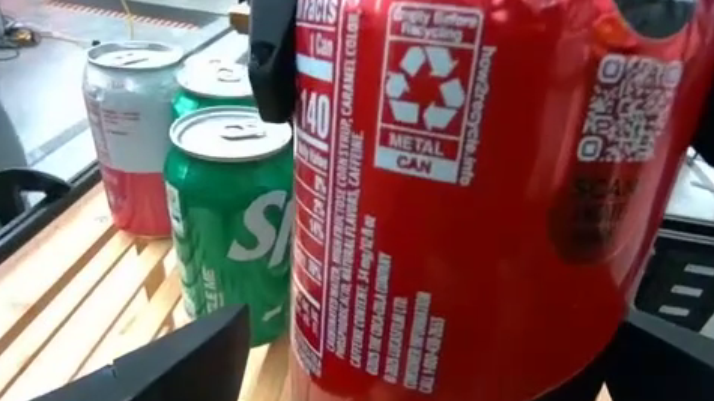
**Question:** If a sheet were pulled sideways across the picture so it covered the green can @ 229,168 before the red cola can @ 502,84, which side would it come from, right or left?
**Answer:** left

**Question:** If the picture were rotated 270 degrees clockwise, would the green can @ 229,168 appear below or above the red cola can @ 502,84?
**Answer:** below

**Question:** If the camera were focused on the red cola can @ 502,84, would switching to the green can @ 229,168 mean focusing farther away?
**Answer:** yes

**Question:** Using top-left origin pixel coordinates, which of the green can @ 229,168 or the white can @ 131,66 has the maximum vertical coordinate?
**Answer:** the green can

